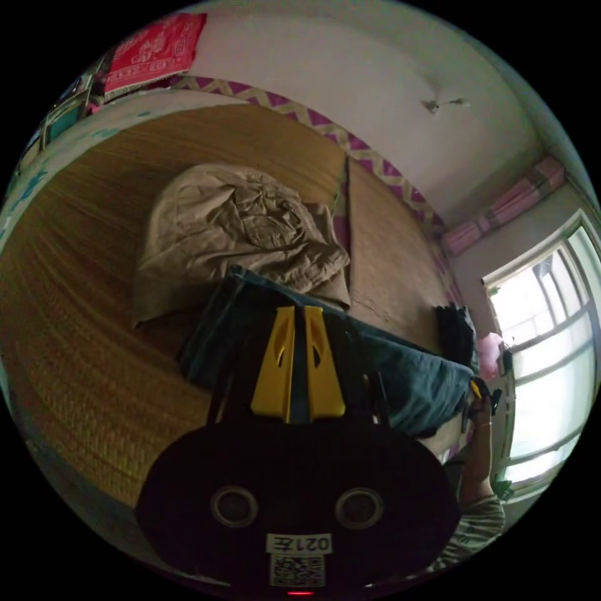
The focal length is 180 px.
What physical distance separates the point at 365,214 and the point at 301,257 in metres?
0.630

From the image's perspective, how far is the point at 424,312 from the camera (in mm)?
742

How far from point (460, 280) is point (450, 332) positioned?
1243mm

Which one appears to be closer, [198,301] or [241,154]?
[198,301]

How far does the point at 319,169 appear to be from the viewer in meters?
0.735

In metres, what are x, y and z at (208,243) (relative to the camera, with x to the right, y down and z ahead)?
(-0.182, -0.118, 0.291)

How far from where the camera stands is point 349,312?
1.508ft

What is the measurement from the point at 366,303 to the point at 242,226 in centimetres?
40.1

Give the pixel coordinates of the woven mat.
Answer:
(75,326)

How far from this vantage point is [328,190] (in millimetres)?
684

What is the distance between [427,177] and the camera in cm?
125.0

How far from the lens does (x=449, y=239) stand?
58.62 inches

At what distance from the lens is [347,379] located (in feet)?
0.238

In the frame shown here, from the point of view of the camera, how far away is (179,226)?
0.267m

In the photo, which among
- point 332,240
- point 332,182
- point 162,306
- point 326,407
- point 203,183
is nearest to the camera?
point 326,407

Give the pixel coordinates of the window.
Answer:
(551, 337)

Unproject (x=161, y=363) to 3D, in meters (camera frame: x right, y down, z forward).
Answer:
(-0.227, 0.091, 0.217)

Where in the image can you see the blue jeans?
(407, 375)

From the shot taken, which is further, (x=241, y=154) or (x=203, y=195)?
(x=241, y=154)

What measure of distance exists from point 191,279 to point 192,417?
0.722 ft
